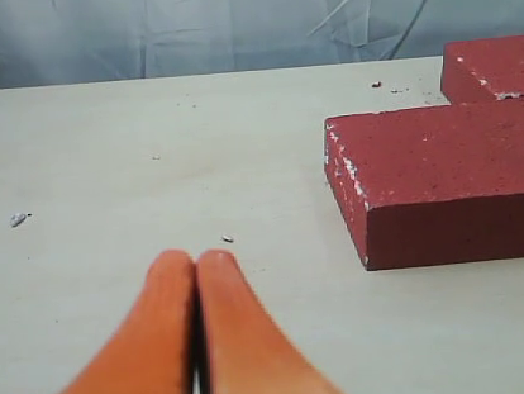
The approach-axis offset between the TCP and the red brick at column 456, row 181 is 252 millimetres.
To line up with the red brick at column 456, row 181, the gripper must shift right.
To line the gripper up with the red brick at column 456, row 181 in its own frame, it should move 164 millimetres right and 92 millimetres down.
